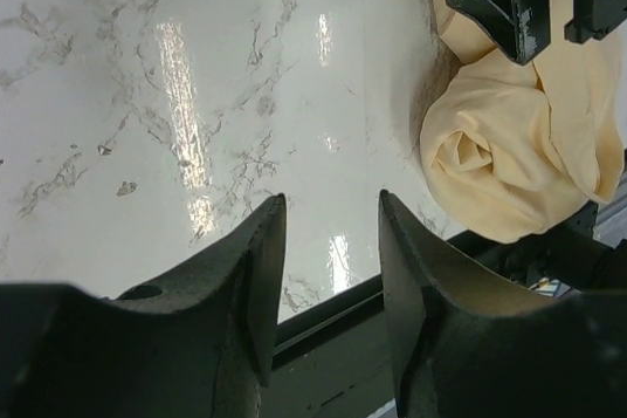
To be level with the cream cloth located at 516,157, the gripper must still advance 14.1 centimeters.
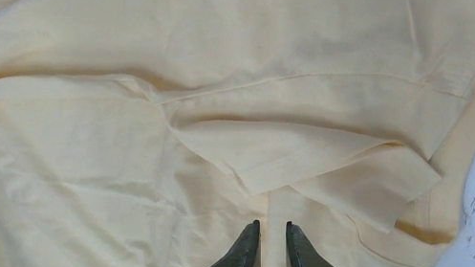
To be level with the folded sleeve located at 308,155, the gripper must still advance 10.5 centimeters.
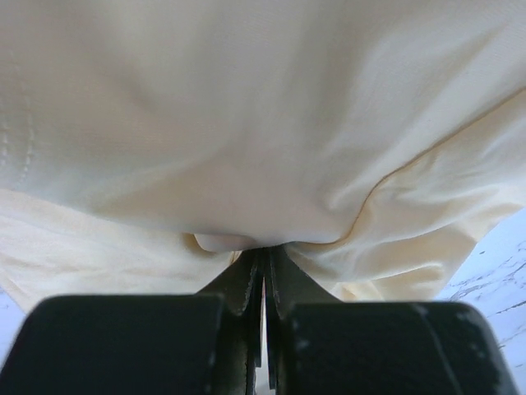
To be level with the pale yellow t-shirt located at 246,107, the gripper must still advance 0.5 centimeters.
